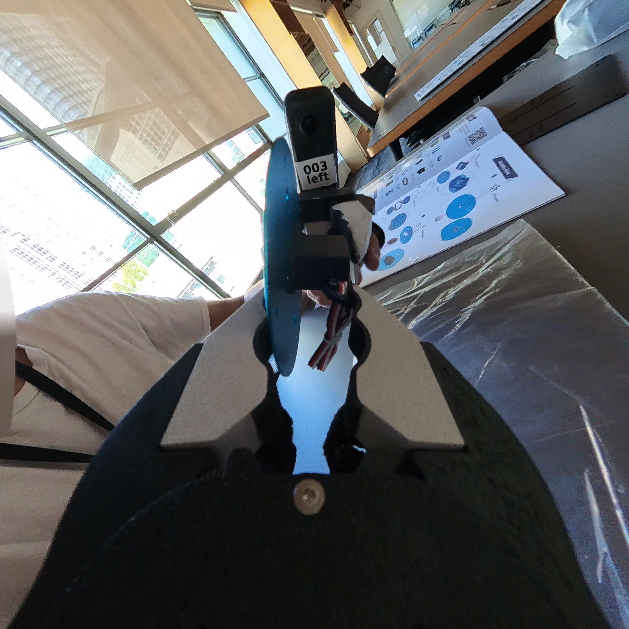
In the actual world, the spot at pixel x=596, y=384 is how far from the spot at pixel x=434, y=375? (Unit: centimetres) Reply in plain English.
As the crow flies, the spot at pixel x=596, y=384 to the spot at pixel x=434, y=375 is 11.5 cm.

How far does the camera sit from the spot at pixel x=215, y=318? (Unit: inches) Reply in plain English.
The spot at pixel x=215, y=318 lies at roughly 18.3 in from the camera.

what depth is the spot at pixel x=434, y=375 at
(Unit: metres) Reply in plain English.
Looking through the camera, the spot at pixel x=434, y=375 is about 0.080 m away.

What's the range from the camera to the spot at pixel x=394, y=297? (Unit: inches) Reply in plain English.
In camera coordinates, the spot at pixel x=394, y=297 has a depth of 11.2 in.

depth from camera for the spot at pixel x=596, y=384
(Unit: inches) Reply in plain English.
Relative to the camera, the spot at pixel x=596, y=384 sits at a depth of 5.1 in.

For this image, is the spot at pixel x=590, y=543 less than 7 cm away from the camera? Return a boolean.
False

